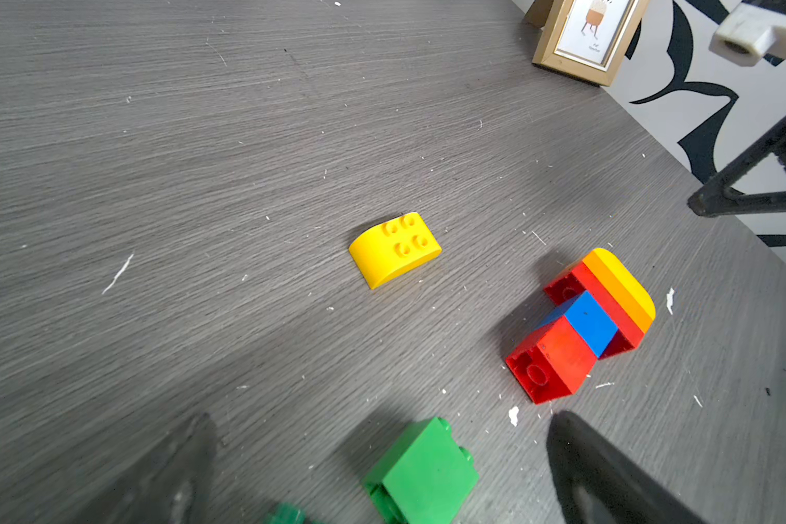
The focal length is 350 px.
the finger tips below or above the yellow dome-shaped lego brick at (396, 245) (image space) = below
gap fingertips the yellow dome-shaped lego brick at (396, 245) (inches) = 6
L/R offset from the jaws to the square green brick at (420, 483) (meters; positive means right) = +0.02
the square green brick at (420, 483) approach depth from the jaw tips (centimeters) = 3
